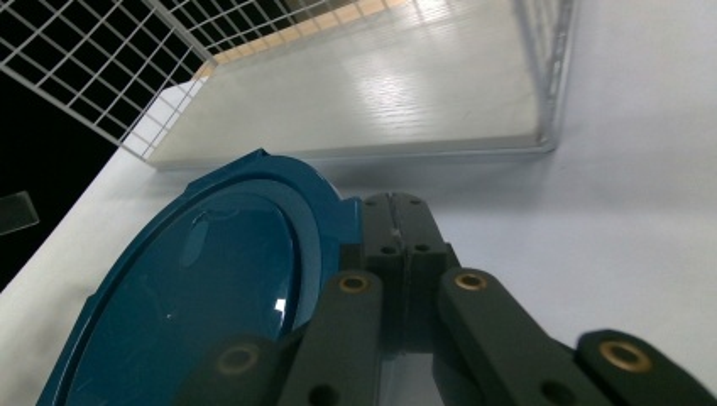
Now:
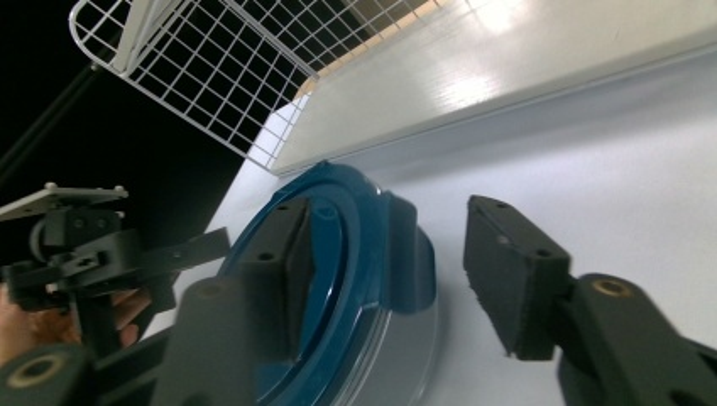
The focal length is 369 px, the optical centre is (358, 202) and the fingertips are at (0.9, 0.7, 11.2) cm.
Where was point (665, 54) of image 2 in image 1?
[496, 146]
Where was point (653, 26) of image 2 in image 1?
[492, 116]
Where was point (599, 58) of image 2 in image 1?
[450, 133]
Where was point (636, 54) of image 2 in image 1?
[476, 140]
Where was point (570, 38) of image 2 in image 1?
[435, 103]
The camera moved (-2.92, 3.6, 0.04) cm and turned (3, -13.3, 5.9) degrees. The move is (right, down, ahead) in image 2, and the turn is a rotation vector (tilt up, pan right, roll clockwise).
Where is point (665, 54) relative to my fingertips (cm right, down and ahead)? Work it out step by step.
Match in image 1: (496, 146)
Lens distortion: small
With the camera's turn undone = (496, 146) rotated by (-3, 13.3, -5.9) degrees = (597, 140)
Parallax in y = 140 - 54 = 86 px
Pixels from centre = 140 - 202 = -62 px
Depth = (focal length · move down - pixels from centre · move ahead) / parallax = (369 · 3.6 - (-62) · 0.04) / 86 = (1328.4 - (-2.48)) / 86 = 1330.88 / 86 = 15.5 cm
Right of the camera ≈ 13.1 cm
Down from the camera ≈ -6.3 cm
Offset = (right, down, depth) - fingertips = (13.1, -6.3, 15.5) - (0.9, 0.7, 11.2) = (12.2, -7.0, 4.3) cm
Between the fingers? no
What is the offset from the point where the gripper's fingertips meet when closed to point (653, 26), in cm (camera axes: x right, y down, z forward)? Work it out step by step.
Match in image 1: (492, 116)
Lens distortion: small
With the camera's turn undone = (492, 116) rotated by (-3, 13.3, -5.9) degrees = (587, 108)
Parallax in y = 108 - 26 = 82 px
Pixels from centre = 108 - 202 = -94 px
Depth = (focal length · move down - pixels from centre · move ahead) / parallax = (369 · 3.6 - (-94) · 0.04) / 82 = (1328.4 - (-3.76)) / 82 = 1332.16 / 82 = 16.2 cm
Right of the camera ≈ 13.1 cm
Down from the camera ≈ -7.8 cm
Offset = (right, down, depth) - fingertips = (13.1, -7.8, 16.2) - (0.9, 0.7, 11.2) = (12.2, -8.5, 5.0) cm
Between the fingers? no
